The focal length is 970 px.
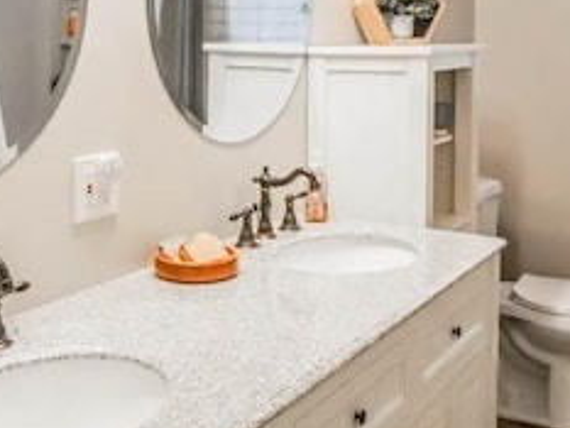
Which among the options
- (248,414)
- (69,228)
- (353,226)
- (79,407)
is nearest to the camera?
(248,414)

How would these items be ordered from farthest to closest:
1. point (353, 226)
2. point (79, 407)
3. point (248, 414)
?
point (353, 226)
point (79, 407)
point (248, 414)

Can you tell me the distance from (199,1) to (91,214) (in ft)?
1.98

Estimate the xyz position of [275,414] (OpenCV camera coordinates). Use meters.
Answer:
(-0.01, 0.26, 1.26)

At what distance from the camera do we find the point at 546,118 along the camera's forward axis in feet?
12.7

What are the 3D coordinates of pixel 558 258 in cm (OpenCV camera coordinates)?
(105, 18, 391)

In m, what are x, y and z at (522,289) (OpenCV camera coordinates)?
(0.83, 0.27, 3.51)

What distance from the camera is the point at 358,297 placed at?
1.80 metres

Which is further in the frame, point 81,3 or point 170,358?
point 81,3

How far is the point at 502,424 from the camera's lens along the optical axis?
3.50 metres

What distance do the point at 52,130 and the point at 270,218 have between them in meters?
0.80

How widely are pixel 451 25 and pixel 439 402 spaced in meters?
2.14

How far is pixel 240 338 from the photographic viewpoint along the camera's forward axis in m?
1.54

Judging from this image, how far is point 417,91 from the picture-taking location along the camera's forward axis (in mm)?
2600

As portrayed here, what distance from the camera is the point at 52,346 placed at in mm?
1487

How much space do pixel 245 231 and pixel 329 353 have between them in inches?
31.5

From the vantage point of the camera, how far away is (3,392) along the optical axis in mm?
1394

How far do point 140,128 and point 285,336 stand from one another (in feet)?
2.08

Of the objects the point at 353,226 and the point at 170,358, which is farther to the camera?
the point at 353,226

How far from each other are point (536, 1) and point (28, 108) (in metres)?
2.68

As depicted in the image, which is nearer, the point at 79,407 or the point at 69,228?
the point at 79,407

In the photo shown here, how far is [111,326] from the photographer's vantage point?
1.60 meters

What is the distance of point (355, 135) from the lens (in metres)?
2.67
